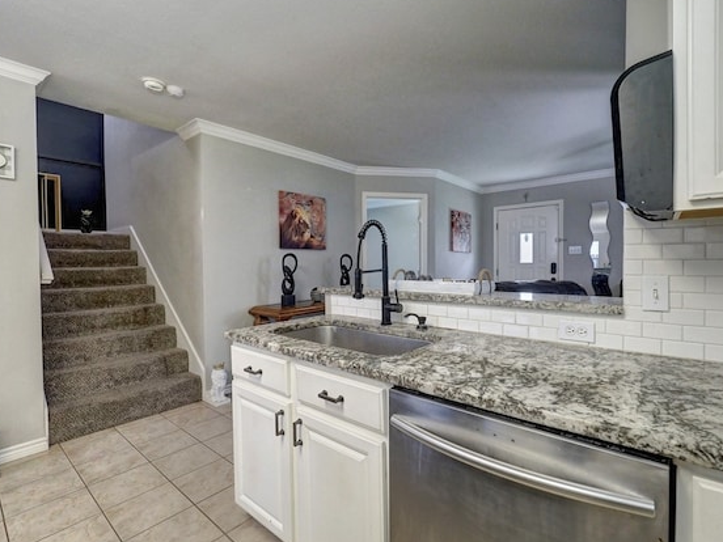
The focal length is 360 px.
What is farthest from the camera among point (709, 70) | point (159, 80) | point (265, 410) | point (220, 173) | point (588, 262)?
point (588, 262)

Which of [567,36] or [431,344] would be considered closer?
[431,344]

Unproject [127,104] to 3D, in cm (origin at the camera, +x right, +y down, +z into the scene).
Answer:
(-173, -124, 275)

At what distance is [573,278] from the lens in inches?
198

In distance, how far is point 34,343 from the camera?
2362mm

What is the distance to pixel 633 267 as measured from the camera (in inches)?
46.3

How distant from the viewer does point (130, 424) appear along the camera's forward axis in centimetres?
274

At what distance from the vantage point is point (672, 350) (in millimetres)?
1105

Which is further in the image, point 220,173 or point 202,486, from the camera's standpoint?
point 220,173

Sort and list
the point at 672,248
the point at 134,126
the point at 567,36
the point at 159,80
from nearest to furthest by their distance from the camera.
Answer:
the point at 672,248 → the point at 567,36 → the point at 159,80 → the point at 134,126

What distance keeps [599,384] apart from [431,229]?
399 cm

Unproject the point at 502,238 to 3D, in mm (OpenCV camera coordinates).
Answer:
(2332, -526, 5786)

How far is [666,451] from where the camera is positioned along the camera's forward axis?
0.61 meters

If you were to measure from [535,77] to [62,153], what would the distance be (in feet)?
19.6

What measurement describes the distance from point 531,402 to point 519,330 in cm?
67

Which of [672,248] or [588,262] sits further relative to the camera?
[588,262]

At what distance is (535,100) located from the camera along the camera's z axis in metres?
2.66

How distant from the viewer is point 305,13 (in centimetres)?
173

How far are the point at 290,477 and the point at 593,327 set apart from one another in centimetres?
125

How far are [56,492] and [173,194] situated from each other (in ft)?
8.04

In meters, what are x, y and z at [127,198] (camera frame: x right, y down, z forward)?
(-2.75, -0.86, 4.37)

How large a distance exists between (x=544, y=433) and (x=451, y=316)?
2.83 feet

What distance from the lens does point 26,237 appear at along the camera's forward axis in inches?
91.0
